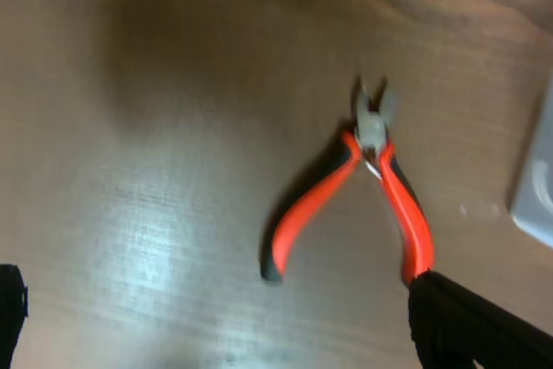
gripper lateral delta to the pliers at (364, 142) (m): right 0.07
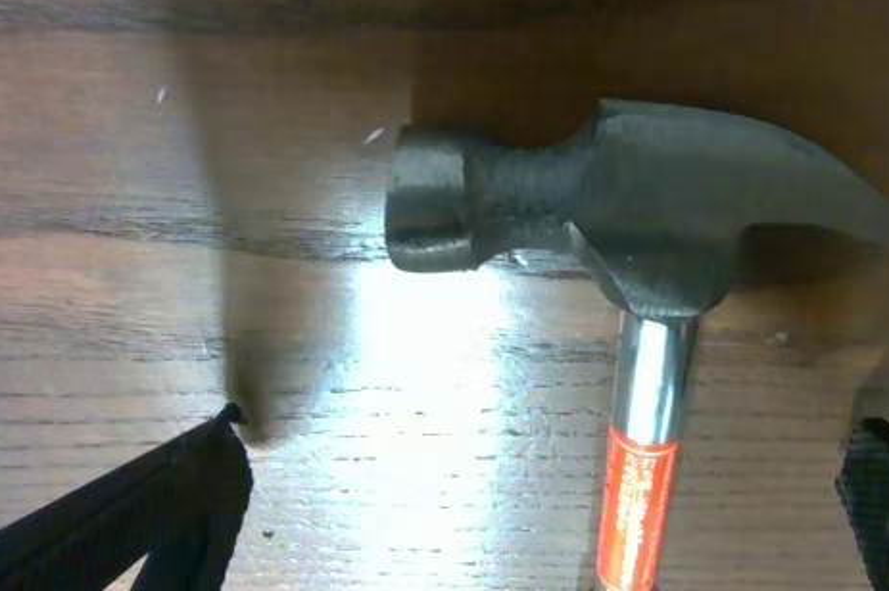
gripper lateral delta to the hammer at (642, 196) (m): right 0.01
